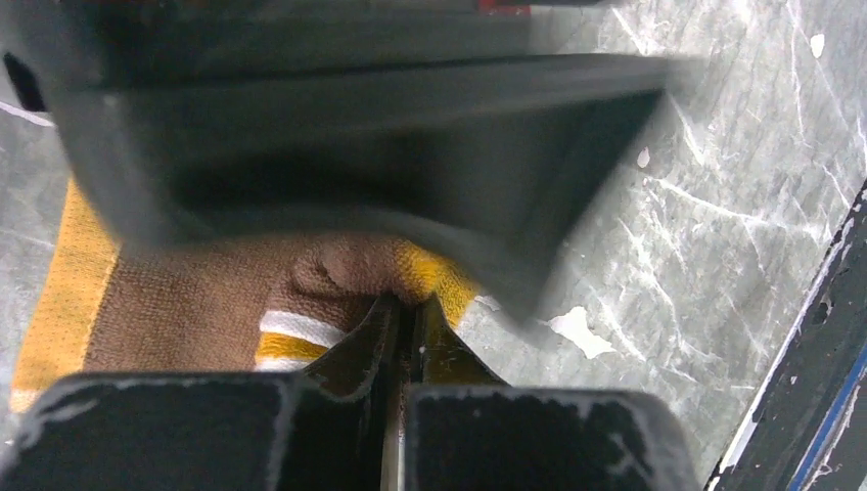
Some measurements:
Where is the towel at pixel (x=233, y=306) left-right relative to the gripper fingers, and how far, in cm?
Left 6.1 cm
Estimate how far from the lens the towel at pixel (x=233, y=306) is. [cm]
~14.9 cm
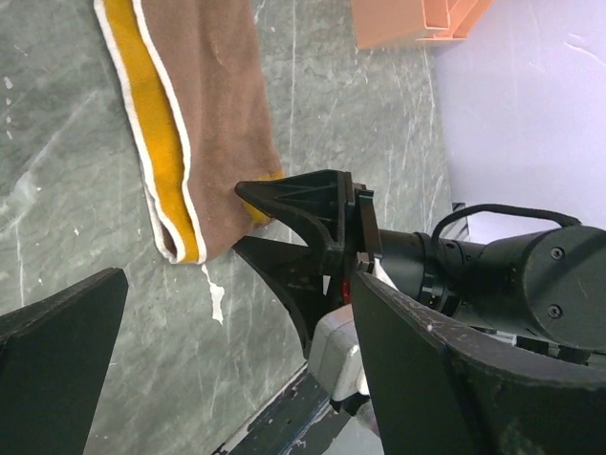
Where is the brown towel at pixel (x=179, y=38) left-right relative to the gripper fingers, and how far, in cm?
Left 5.1 cm
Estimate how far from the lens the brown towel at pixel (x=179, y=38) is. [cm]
~30.4 cm
